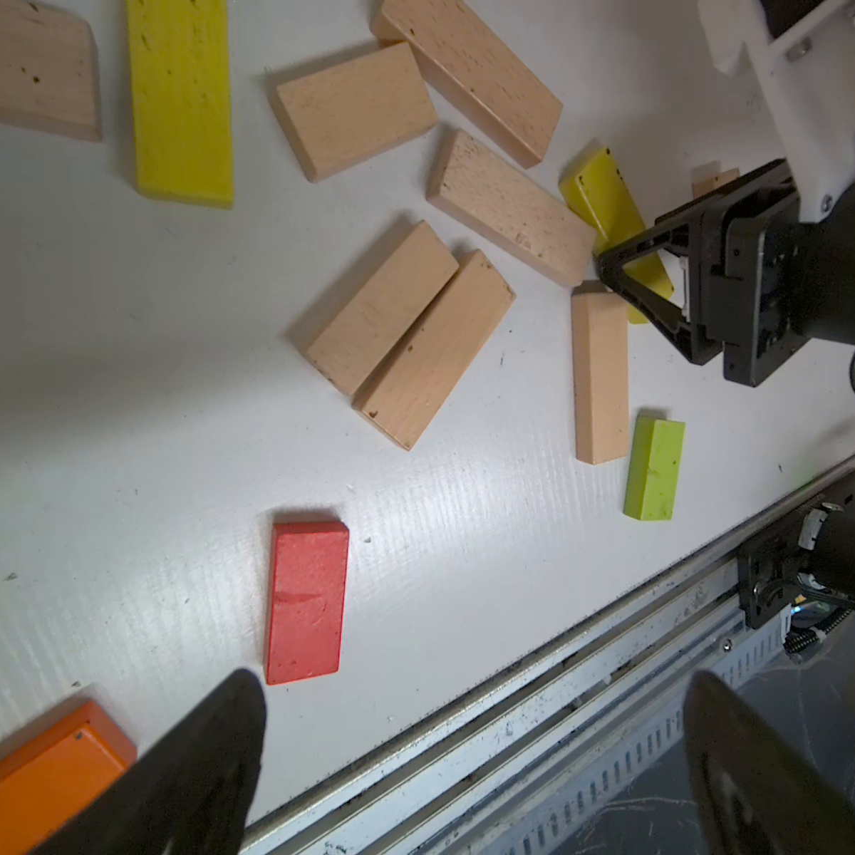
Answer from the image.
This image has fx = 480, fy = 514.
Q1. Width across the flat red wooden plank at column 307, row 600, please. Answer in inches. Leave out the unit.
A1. 1.2

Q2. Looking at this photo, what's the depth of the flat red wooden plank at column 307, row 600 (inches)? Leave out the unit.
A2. 7.7

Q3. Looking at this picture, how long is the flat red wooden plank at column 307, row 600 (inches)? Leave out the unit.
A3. 2.5

